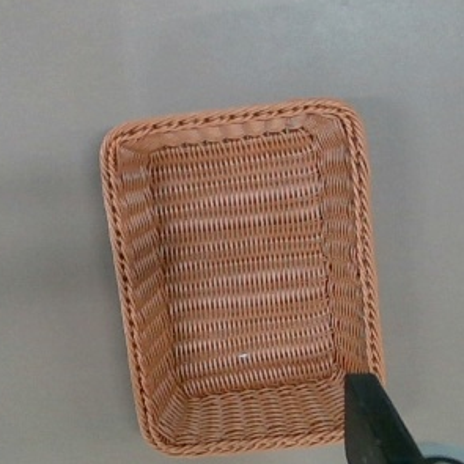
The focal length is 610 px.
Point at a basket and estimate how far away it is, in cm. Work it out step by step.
Location: (239, 208)
Edges: (228, 111), (268, 448)
Span in pixels = √((268 - 228)² + (448 - 111)²) = 339 px
True span ≈ 33.2 cm
Distance = focal length · true span / span in pixels = 610 · 33.2 / 339 = 59.7 cm
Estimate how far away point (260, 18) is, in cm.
59.8
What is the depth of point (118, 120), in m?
0.620
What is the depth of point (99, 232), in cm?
63.8
